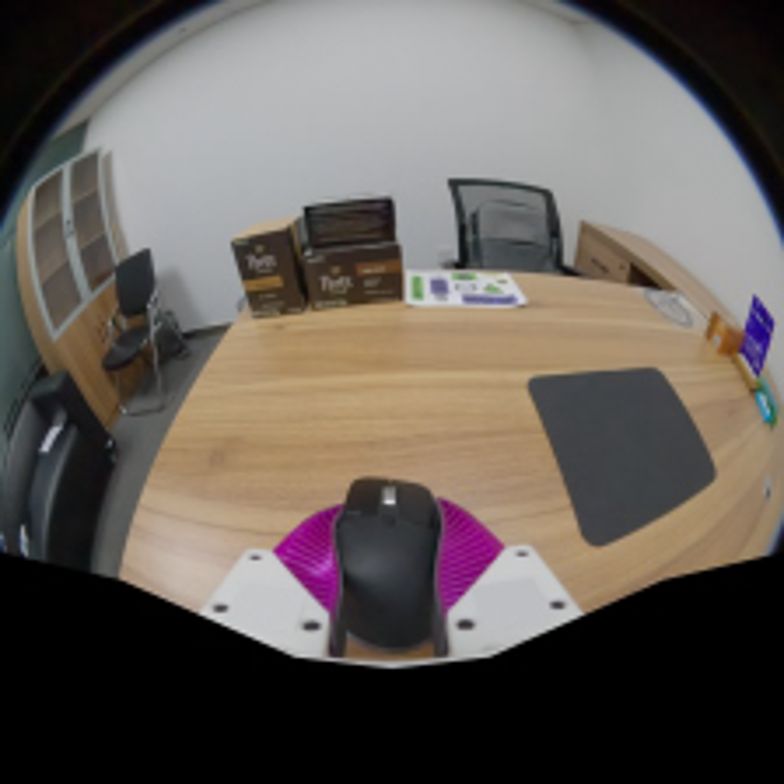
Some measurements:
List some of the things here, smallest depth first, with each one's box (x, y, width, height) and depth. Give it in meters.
1. black mouse pad: [528, 368, 186, 178]; 0.248 m
2. brown cardboard box: [231, 220, 77, 98]; 0.391 m
3. brown cardboard box: [301, 242, 101, 70]; 0.433 m
4. white printed paper: [406, 270, 122, 38]; 0.499 m
5. black mesh office chair: [448, 178, 126, 98]; 0.820 m
6. wooden cabinet: [574, 224, 88, 63]; 1.026 m

